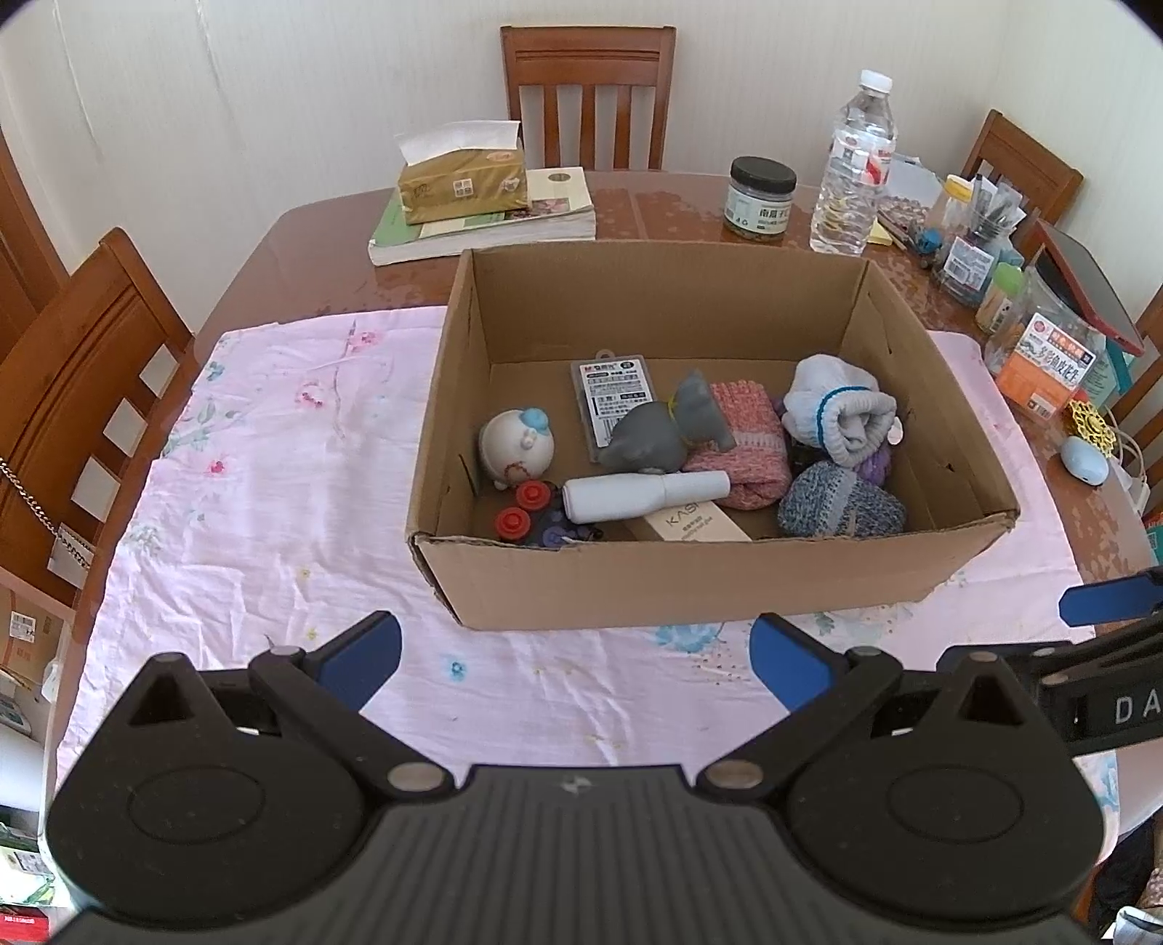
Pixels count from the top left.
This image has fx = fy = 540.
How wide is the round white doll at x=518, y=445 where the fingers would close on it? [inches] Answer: About 1.8 in across.
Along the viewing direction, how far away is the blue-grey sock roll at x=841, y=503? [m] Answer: It's 0.288 m away.
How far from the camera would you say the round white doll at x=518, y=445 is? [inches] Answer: Looks like 12.2 in.
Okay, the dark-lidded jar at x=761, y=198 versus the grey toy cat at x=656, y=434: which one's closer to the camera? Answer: The grey toy cat is closer to the camera.
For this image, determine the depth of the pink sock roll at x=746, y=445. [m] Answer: Somewhere near 0.320 m.
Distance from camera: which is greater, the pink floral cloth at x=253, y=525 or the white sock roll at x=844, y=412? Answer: The pink floral cloth is further.
